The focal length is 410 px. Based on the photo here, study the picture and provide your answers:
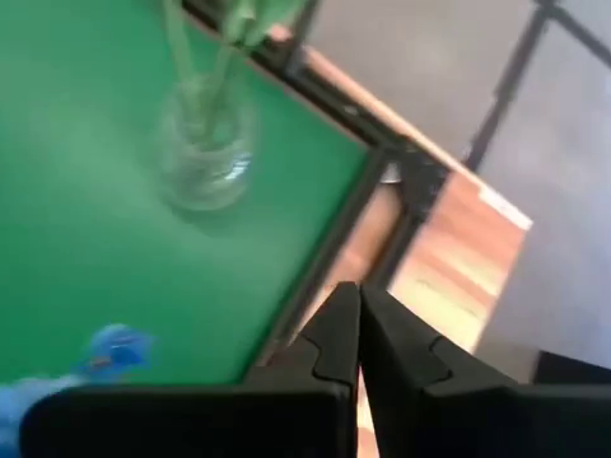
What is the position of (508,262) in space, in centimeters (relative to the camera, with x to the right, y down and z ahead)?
(21.0, 3.5, 41.7)

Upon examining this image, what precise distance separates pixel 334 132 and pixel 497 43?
141.1 centimetres

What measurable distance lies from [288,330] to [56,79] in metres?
0.266

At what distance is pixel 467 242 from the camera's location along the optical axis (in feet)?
1.313

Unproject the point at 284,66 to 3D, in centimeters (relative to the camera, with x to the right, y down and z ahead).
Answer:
(-1.7, -13.7, 34.7)

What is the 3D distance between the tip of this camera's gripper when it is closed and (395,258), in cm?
26.6

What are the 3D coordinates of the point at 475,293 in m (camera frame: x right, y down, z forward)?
(0.169, 0.064, 0.402)

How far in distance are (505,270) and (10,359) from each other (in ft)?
1.431

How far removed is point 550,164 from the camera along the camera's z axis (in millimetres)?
1498

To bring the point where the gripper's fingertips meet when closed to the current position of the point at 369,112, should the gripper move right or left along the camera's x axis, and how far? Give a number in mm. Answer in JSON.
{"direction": "right", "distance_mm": 44}

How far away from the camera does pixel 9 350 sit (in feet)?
0.973

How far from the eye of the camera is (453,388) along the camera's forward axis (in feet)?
0.183

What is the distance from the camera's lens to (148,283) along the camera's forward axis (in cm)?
32.5

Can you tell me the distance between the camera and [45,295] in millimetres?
305

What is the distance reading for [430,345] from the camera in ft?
0.227

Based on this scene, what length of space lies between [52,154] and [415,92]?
124.3 cm

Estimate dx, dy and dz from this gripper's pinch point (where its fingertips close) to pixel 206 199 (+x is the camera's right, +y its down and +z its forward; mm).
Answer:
(-84, -40, 185)

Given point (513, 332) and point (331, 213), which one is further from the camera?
point (513, 332)

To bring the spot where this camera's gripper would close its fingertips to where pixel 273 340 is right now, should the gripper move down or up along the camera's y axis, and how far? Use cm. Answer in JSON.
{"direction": "down", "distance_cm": 7.2}

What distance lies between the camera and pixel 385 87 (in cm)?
131.9

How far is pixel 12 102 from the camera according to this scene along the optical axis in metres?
0.309

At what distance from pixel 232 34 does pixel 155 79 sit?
0.183m

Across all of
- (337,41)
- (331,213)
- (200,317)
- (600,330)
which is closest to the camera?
(200,317)

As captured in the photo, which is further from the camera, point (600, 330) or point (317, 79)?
point (600, 330)

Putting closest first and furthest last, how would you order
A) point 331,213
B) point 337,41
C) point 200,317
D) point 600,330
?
point 200,317, point 331,213, point 337,41, point 600,330

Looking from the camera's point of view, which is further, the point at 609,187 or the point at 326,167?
the point at 609,187

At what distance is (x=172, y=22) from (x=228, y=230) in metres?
0.179
